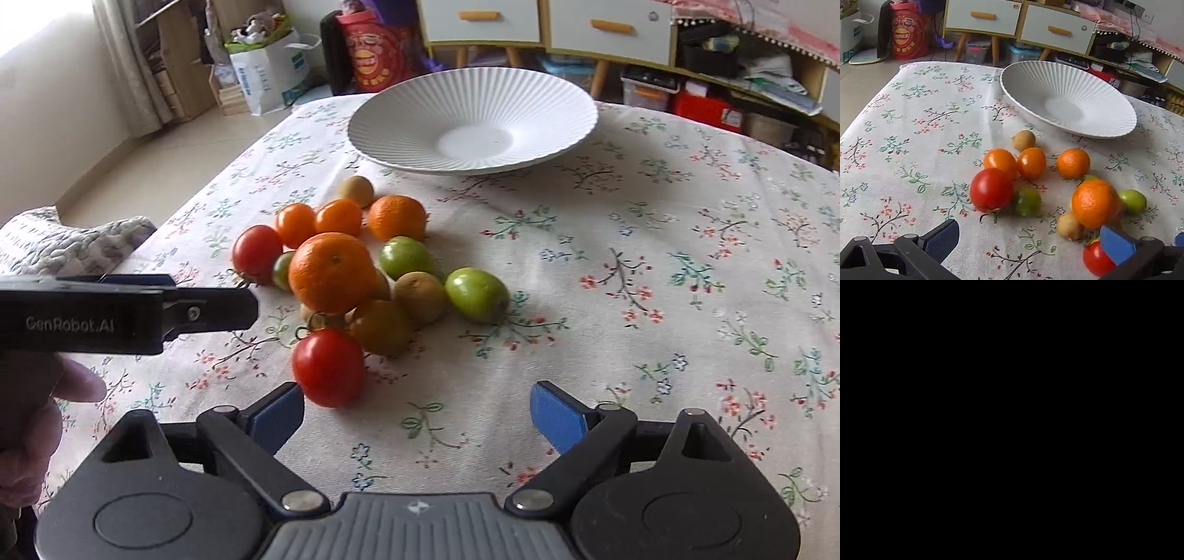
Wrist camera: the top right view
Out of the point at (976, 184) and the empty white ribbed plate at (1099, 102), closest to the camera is the point at (976, 184).
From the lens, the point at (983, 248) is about 17.2 centimetres away.
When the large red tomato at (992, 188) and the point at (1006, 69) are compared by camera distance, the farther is the point at (1006, 69).
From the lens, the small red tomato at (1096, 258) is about 15.3 centimetres away.
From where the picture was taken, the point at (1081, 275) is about 16.3 centimetres away.
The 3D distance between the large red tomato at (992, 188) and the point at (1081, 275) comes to 10.5 centimetres.
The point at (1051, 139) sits 29.2 centimetres from the camera.
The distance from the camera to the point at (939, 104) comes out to 31.6 centimetres.
